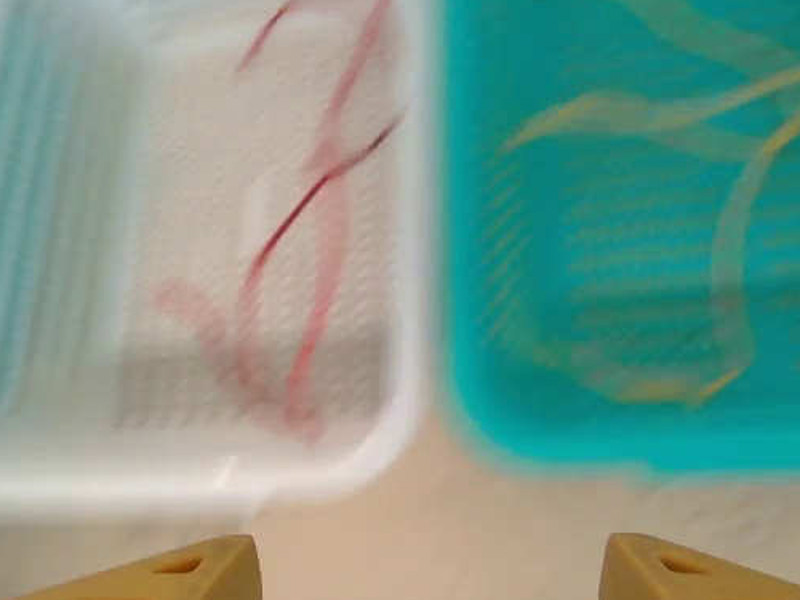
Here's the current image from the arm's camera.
Which way should the teal basket at pixel x=695, y=144 slide to reach the farther side edge of the photo, right or left?

Left.

Which half, top or bottom, does the teal basket at pixel x=695, y=144 occupy after the frame is given a three-quarter turn clockwise?

Top.

If this photo were flipped left to right, which half would the part of the white basket at pixel x=108, y=165 appear in, right or left?

Right.

Would a gripper starting at the right edge of the image have more or less risk of hitting the white basket at pixel x=108, y=165 than one at the left edge?

Less.

